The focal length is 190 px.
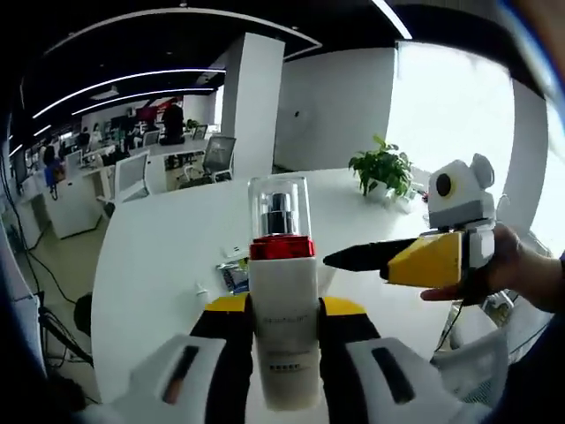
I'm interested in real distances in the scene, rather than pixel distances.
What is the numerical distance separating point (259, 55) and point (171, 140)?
6.577ft

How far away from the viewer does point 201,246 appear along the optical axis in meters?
0.531

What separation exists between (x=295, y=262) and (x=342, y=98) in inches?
121.69

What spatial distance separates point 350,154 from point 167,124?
3.786 m

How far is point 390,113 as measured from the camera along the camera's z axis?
1.946 meters

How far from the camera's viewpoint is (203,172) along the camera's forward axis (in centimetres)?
206.1

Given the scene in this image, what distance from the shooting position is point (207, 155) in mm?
2069

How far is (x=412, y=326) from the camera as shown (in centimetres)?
31.3

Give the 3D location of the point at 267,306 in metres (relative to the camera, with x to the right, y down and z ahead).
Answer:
(-0.010, 0.050, 0.090)

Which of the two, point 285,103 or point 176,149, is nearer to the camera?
point 176,149

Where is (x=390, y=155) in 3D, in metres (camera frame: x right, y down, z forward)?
(0.575, -0.314, 0.875)

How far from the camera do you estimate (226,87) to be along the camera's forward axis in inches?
98.05

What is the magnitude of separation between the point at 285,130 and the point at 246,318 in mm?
3908

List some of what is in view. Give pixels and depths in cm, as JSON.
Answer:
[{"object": "big white round table", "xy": [159, 256], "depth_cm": 45.7}, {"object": "small green potted plant", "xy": [381, 168], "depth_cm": 86.7}]

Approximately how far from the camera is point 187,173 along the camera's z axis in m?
1.944

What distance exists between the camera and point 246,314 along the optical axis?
8.5 cm

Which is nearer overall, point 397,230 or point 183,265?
point 183,265

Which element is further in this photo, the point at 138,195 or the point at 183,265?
the point at 138,195
